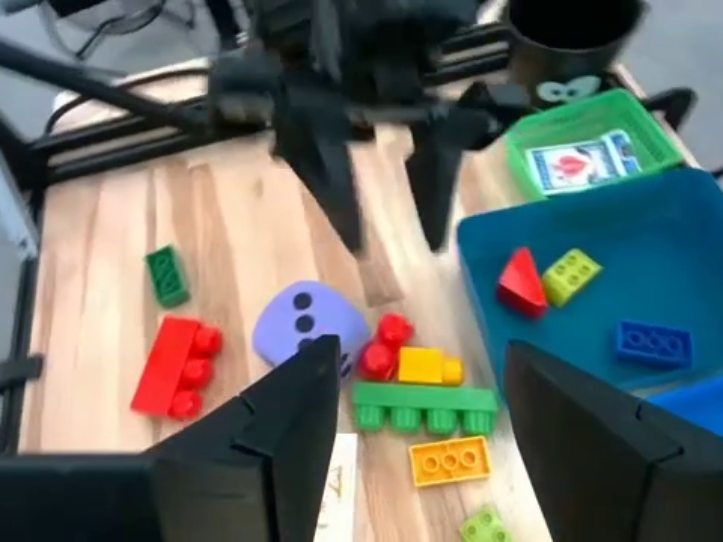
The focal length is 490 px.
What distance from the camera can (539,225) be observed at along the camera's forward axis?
49.9cm

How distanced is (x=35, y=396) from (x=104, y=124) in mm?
359

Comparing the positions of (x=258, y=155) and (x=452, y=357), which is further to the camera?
(x=258, y=155)

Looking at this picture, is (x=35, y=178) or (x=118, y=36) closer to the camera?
(x=35, y=178)

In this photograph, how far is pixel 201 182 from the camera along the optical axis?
61.6 cm

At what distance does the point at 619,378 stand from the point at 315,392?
1.446 feet

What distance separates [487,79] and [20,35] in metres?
2.477

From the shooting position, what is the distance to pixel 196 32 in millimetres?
2203

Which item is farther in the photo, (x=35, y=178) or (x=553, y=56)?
(x=35, y=178)

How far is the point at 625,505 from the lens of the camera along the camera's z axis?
2.42 inches

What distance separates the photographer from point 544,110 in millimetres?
574

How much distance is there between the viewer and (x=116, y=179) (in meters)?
0.637

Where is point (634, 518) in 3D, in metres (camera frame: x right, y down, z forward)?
(0.034, 0.031, 0.060)

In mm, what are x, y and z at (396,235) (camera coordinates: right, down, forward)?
(40, -39, 544)

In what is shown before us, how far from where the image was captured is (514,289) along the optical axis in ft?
1.504

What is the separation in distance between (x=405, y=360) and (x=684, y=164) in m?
0.373

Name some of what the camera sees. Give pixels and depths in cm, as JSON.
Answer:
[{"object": "yellow brick", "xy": [571, 271], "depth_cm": 47.2}, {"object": "blue brick", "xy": [643, 342], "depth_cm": 43.3}]

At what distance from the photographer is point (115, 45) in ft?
7.296
